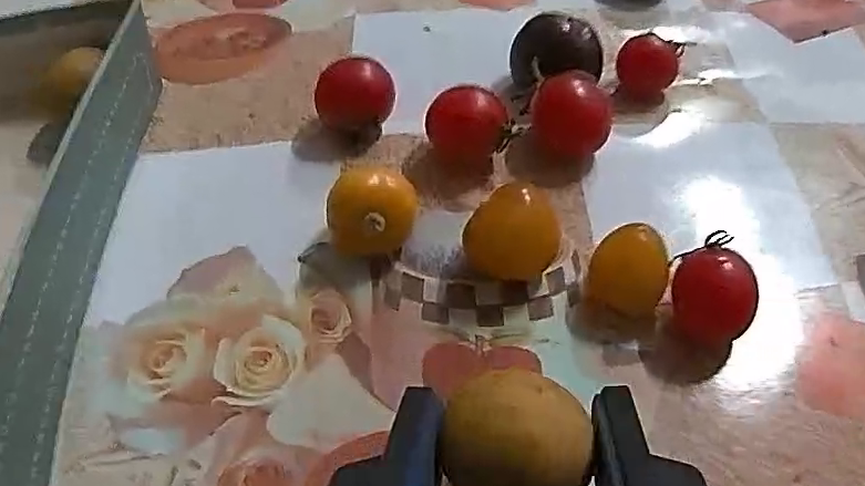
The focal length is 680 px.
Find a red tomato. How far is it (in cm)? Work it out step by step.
Location: (714, 293)
Edges: (677, 328), (748, 264)
Span in the image = √((748 − 677)² + (328 − 264)²) = 96 px
Real span ≈ 2.1 cm
Distance from the camera = focal length × real span / span in the image = 680 × 2.1 / 96 = 14.9 cm
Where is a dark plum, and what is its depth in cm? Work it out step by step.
Location: (557, 47)
Edges: (508, 64), (600, 38)
Span in the image = √((600 − 508)² + (64 − 38)²) = 96 px
Real span ≈ 2.8 cm
Distance from the camera = focal length × real span / span in the image = 680 × 2.8 / 96 = 19.8 cm
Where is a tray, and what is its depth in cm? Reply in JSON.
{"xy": [59, 273], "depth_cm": 12.5}
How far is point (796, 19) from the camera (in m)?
0.247
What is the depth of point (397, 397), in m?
0.142
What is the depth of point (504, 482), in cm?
10.3
